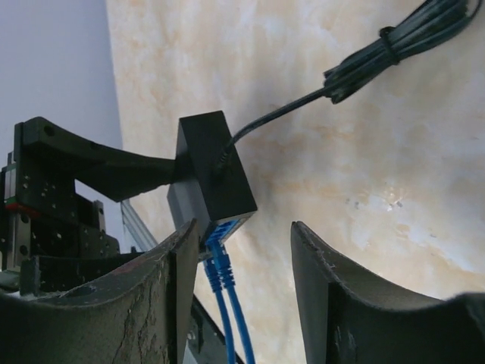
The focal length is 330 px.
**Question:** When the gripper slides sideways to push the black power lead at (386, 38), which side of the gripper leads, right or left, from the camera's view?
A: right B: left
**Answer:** A

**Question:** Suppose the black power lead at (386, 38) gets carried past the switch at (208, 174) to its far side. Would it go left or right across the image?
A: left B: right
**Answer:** A

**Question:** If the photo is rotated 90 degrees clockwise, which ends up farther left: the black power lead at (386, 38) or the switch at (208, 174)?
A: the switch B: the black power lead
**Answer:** A

